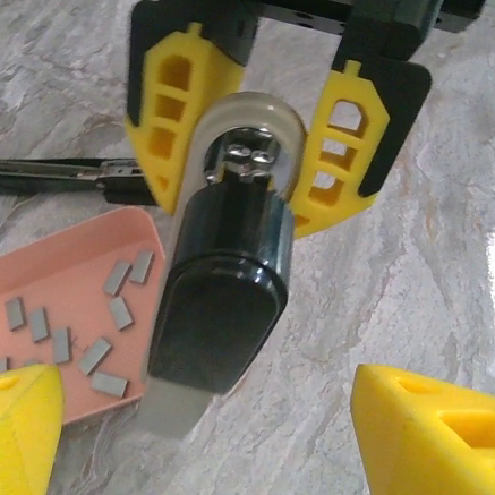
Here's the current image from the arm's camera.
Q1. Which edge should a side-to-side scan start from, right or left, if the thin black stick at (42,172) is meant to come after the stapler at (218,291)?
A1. right

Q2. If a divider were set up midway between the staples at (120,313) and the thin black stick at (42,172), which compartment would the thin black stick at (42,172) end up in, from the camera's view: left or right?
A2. left

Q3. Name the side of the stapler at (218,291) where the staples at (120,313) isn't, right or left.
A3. right

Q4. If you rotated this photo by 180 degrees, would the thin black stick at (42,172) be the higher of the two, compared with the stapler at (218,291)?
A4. no

